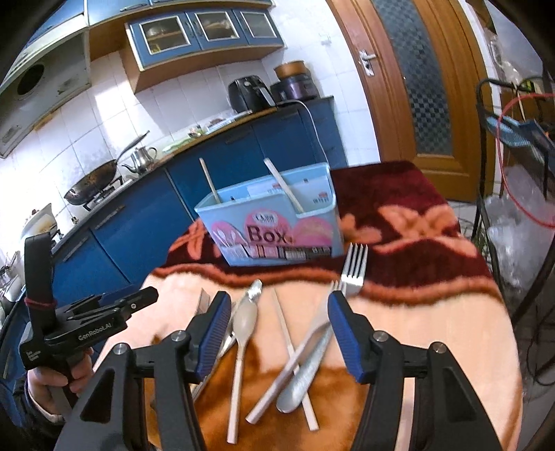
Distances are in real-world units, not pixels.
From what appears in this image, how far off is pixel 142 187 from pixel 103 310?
0.694 meters

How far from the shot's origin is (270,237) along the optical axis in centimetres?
27.5

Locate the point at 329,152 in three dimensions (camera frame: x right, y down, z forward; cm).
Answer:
(35.8, -62.2, 137.1)

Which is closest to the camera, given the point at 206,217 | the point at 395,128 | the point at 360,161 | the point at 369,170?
the point at 206,217

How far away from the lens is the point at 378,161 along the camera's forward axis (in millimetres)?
1363

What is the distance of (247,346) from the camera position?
0.205 metres

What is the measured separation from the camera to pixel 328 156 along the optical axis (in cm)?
137.8

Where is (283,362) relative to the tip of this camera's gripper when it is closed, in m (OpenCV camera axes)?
(0.004, 0.079, 0.049)

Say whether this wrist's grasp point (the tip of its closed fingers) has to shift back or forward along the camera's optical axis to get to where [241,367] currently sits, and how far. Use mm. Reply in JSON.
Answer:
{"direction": "forward", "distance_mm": 51}

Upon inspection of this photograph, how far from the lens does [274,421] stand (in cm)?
13.0

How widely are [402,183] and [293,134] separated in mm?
925

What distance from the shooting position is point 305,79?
3.716 feet

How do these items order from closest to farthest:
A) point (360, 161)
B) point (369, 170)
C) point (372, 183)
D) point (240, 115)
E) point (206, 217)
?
point (206, 217) → point (372, 183) → point (369, 170) → point (240, 115) → point (360, 161)

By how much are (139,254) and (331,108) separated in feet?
4.919

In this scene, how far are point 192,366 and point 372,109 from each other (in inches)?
58.19

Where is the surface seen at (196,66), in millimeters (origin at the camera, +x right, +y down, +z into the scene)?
(-531, -1131, 950)

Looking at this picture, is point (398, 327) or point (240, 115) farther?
point (240, 115)

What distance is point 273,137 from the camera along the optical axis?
102.7cm

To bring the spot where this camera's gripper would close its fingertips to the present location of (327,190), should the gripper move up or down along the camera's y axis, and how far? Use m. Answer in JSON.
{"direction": "up", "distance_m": 0.104}

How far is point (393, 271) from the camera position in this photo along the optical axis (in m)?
0.213

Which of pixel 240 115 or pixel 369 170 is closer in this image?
pixel 369 170

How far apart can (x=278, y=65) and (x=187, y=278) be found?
5.853 ft

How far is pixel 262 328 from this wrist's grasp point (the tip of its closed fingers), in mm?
109

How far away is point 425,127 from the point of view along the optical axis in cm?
92.1

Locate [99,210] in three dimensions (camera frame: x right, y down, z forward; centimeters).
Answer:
(-64.5, -11.1, 56.3)

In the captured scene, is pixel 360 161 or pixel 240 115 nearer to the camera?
pixel 240 115

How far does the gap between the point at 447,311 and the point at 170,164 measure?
893 millimetres
